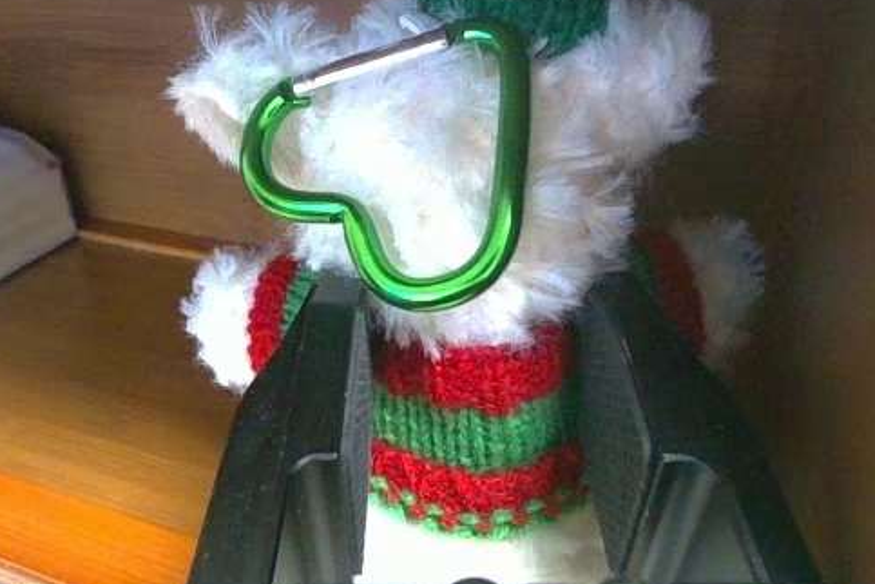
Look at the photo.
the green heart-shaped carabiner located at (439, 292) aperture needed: 0.033 m
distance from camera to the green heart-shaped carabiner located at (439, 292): 0.087 m
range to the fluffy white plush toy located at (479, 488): 0.099 m
